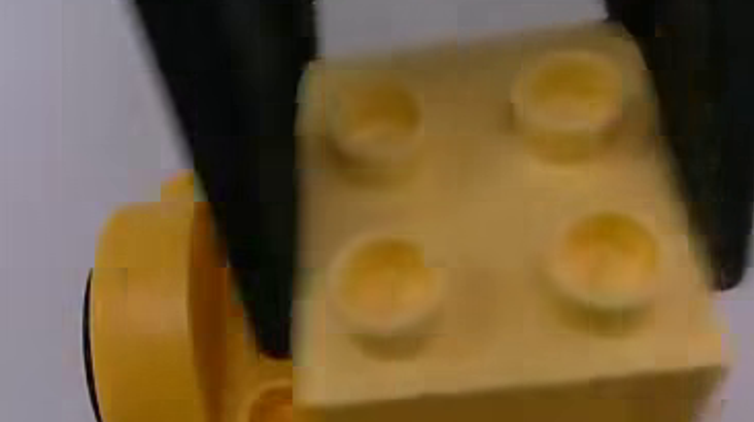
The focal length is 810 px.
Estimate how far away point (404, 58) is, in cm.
8.0
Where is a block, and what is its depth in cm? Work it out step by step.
Pixel: (503, 297)
Opposite edges: (296, 284), (688, 228)
Span in pixels = √((688 - 296)² + (284 - 228)²) = 396 px
True span ≈ 3.4 cm
Distance from the camera = focal length · true span / span in pixels = 810 · 3.4 / 396 = 7.0 cm
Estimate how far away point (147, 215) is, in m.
0.10
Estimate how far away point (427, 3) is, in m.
0.16
